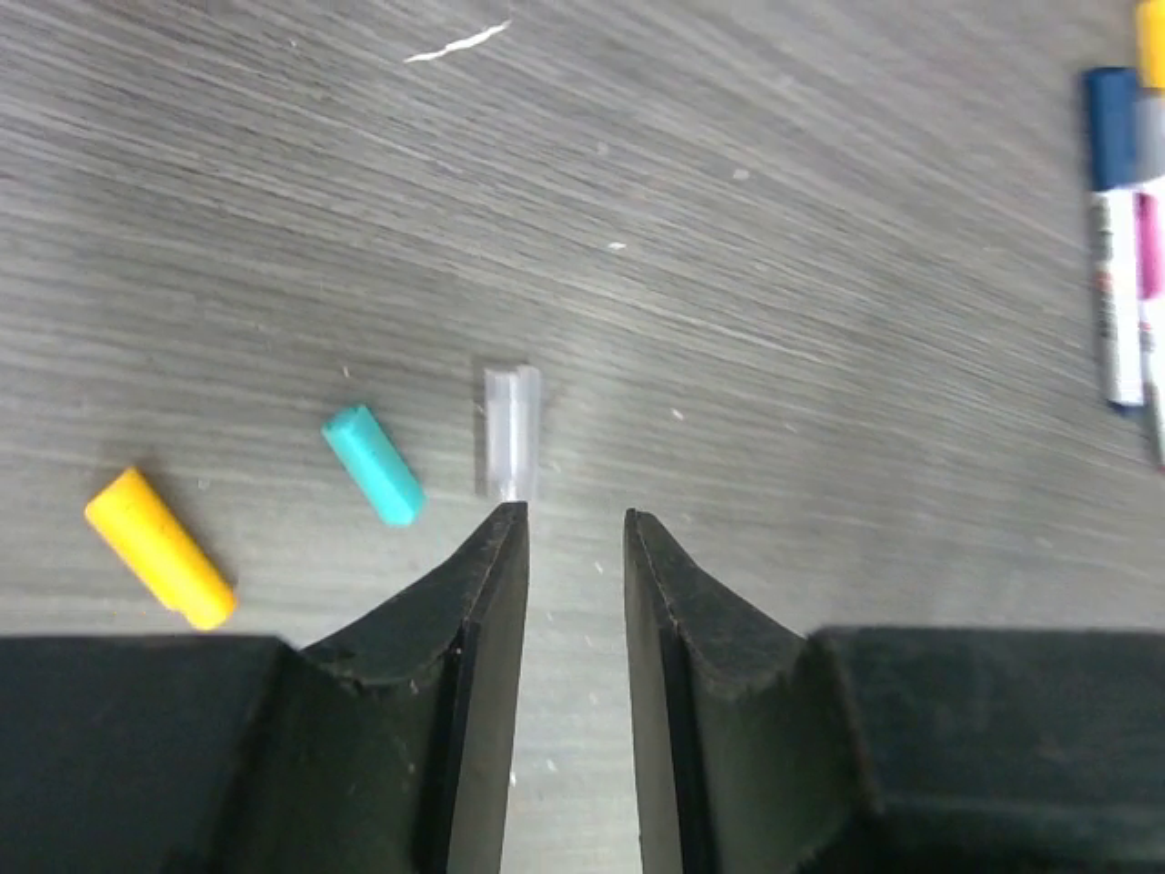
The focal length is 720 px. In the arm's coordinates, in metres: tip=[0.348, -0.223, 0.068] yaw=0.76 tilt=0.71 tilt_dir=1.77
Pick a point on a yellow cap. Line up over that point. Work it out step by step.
Yellow cap: at (128, 514)
Going straight down, the gripper lands at: (497, 453)
Error right in the picture ≈ -0.086 m
Error up in the picture ≈ -0.002 m
Picture right, in the arm's axes = (cos(yaw), sin(yaw)) = (cos(0.76), sin(0.76)) = (0.725, 0.689)
Picture up, in the arm's axes = (-sin(yaw), cos(yaw)) = (-0.689, 0.725)
Move = error right * picture right + error up * picture up = -0.086 * (0.725, 0.689) + (-0.002) * (-0.689, 0.725) = (-0.061, -0.061) m
Target = tip + move = (0.348, -0.223) + (-0.061, -0.061) = (0.287, -0.284) m
Length of the move = sqrt((-0.061)^2 + (-0.061)^2) = 0.086 m
Already lined up (within 0.02 m)? 0.086 >= 0.02, so no
